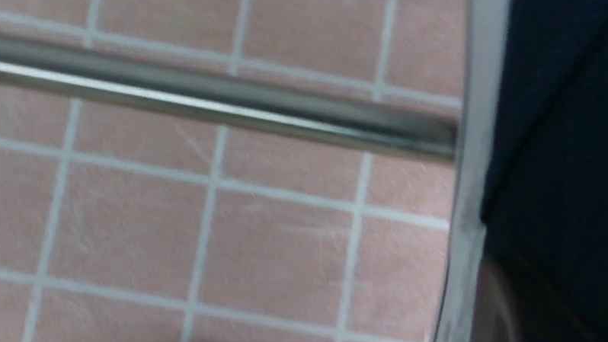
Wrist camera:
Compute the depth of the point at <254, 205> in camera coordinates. It's about 221 mm away.
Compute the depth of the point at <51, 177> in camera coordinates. It's about 217 mm away.
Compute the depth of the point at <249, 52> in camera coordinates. It's about 223 mm away.
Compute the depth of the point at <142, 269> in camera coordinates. It's about 217 mm away.
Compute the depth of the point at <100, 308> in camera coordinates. It's about 216 mm away.
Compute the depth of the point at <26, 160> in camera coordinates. It's about 216 mm away.
